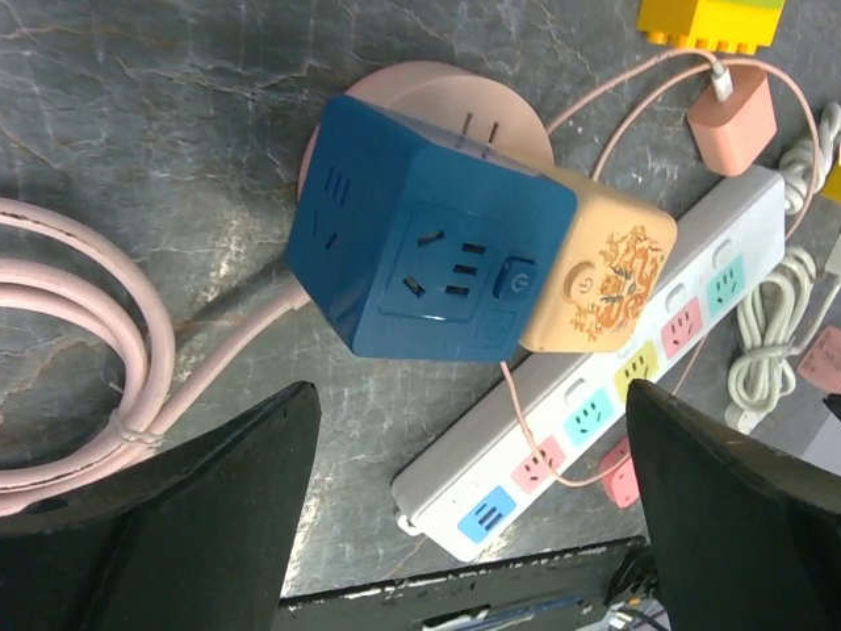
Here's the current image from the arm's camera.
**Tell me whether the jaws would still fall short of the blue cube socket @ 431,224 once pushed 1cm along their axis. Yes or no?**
yes

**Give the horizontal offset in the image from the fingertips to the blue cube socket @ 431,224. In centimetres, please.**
0.9 left

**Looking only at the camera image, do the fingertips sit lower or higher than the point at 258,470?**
higher

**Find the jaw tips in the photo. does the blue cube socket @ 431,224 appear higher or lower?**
higher

